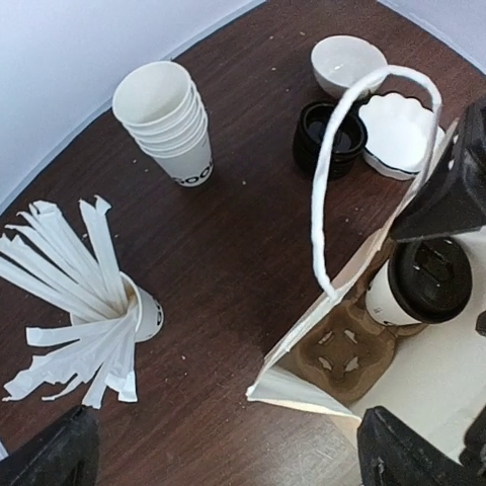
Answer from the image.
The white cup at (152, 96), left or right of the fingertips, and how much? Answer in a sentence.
Measured left/right from the fingertips, the white cup at (152, 96) sits 8.8 centimeters to the left.

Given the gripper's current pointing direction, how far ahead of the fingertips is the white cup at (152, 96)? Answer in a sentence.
The remaining forward travel before the fingers are even with the white cup at (152, 96) is 33.2 centimeters.

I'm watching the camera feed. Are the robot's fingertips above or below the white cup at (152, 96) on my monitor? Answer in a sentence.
The robot's fingertips appear below the white cup at (152, 96) in the photo.

